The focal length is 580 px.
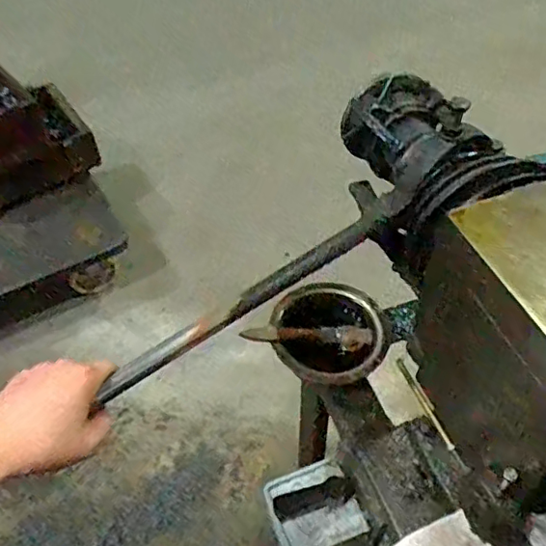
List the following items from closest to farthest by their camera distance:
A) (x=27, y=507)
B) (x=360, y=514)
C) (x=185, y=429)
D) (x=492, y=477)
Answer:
(x=492, y=477) → (x=360, y=514) → (x=27, y=507) → (x=185, y=429)

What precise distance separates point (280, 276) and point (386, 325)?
0.200m

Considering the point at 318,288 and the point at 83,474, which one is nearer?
the point at 318,288

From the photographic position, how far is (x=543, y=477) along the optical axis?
451 millimetres

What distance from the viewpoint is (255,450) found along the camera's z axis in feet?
4.584

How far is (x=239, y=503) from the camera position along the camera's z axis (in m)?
1.340

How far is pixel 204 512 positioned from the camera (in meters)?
1.329

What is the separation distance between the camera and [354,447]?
2.176 feet

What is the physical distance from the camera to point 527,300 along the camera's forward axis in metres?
0.374

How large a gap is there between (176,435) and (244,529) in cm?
27.6

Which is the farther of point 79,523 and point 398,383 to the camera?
point 79,523

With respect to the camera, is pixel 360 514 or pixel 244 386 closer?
pixel 360 514

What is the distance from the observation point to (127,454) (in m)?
1.381

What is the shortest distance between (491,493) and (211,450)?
3.372 feet

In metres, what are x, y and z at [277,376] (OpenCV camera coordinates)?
(0.011, 0.256, 1.431)

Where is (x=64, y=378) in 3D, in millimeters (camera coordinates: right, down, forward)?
(-154, 78, 428)

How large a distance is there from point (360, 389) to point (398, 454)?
0.268 ft

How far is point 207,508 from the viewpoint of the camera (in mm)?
1334

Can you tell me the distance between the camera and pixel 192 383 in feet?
4.750

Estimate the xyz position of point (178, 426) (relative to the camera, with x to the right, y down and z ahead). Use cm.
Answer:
(-23.1, 37.8, 142.6)

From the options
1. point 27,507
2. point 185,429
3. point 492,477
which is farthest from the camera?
point 185,429

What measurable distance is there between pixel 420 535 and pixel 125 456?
974mm

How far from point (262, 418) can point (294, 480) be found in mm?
755
